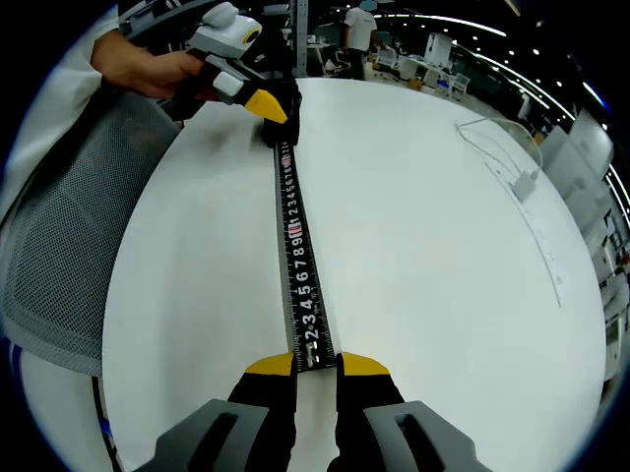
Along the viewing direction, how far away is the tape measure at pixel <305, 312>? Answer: ~13.1 cm
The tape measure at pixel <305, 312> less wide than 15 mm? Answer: no
